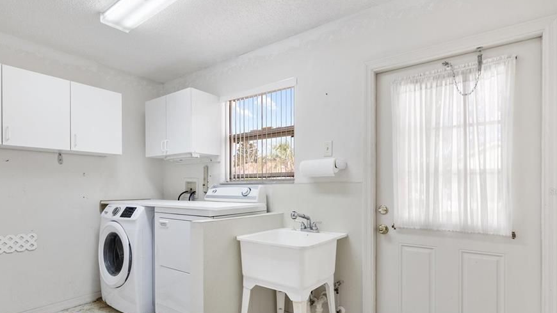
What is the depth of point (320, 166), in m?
2.305
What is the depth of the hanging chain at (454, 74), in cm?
186.3
